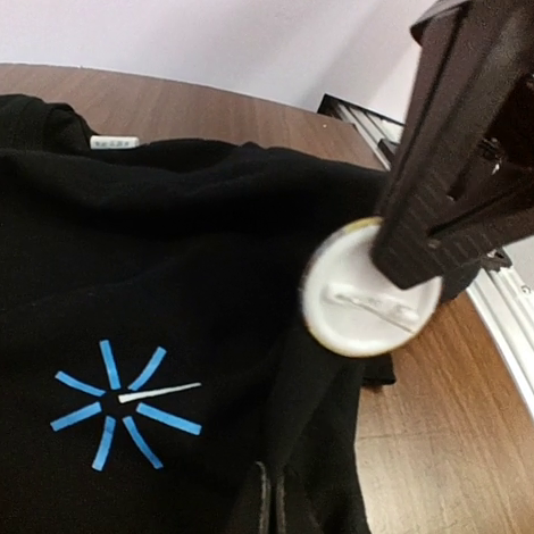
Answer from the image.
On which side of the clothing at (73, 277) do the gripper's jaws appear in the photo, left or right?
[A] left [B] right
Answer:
B
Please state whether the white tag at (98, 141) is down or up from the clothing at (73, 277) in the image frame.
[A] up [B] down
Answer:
A
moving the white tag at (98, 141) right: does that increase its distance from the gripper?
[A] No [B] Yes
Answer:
A
